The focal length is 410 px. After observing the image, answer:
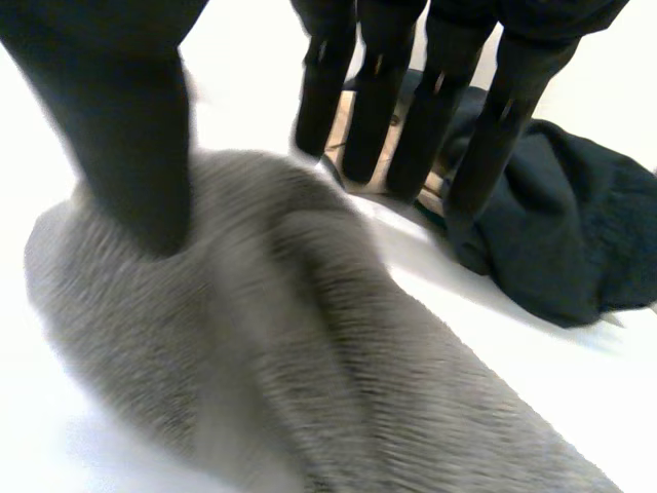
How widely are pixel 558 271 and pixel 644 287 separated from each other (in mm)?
143

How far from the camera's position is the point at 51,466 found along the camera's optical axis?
0.513 feet

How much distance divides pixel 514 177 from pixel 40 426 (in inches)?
14.49

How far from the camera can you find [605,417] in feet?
1.02

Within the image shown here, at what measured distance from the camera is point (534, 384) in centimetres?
31.0

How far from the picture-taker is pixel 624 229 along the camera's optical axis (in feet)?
1.32

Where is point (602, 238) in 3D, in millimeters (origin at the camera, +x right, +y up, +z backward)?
(285, 4, -412)

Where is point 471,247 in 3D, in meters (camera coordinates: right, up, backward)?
(0.134, -0.004, -0.369)

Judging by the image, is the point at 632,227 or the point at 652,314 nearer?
the point at 632,227

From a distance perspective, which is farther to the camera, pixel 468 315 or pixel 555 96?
pixel 555 96

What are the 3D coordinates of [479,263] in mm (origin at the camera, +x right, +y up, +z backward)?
(144, -19, -375)

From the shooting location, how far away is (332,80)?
0.14 meters

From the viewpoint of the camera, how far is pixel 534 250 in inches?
13.75

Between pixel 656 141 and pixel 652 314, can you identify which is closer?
pixel 652 314

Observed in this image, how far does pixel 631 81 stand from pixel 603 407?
569 mm

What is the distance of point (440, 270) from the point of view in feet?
1.22

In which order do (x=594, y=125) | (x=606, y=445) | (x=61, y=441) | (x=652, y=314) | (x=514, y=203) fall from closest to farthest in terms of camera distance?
(x=61, y=441), (x=606, y=445), (x=514, y=203), (x=652, y=314), (x=594, y=125)

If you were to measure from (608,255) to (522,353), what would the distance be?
0.18 meters

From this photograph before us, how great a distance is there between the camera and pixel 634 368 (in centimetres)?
40.8

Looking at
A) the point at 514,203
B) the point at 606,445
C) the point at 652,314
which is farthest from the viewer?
the point at 652,314

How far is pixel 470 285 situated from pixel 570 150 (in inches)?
6.06

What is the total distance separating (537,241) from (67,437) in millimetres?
350

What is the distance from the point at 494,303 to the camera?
1.205 feet
